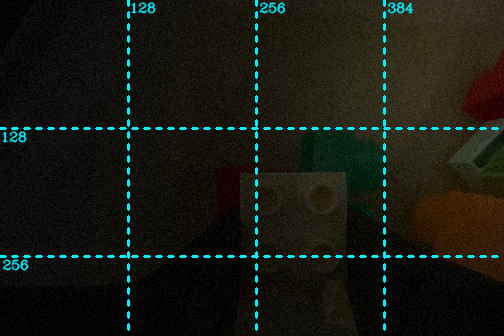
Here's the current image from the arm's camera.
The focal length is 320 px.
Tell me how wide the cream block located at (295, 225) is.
approximately 0.031 metres
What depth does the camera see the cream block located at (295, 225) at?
approximately 0.091 metres
